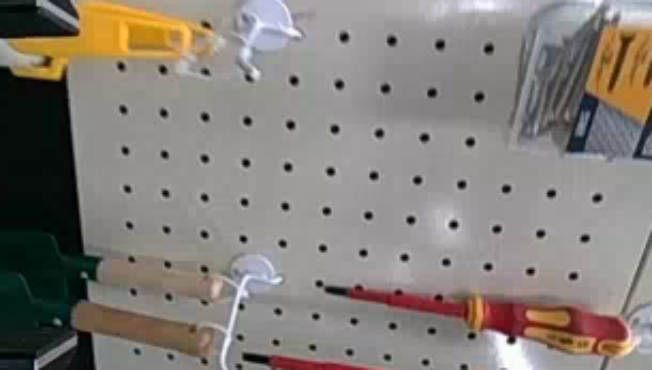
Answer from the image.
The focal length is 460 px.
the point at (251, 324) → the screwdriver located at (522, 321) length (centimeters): 19.5
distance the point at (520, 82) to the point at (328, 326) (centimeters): 23.1
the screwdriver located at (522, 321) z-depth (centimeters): 31.8
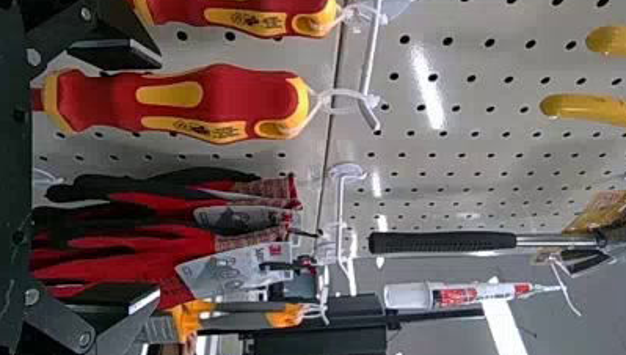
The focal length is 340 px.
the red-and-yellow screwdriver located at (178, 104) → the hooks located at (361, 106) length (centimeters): 7.4
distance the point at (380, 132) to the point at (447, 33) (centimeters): 9.7
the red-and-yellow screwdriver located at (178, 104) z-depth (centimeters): 12.8
